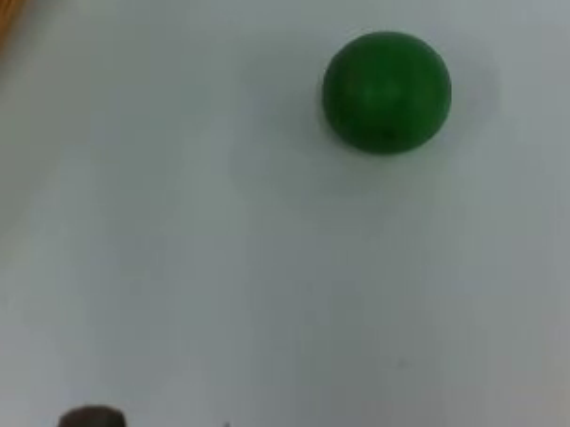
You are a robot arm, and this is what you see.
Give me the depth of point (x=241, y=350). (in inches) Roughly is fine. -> about 15 inches
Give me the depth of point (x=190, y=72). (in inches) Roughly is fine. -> about 17 inches
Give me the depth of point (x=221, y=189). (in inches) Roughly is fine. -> about 16 inches
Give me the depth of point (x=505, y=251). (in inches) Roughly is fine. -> about 16 inches
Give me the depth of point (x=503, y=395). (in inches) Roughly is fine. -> about 15 inches
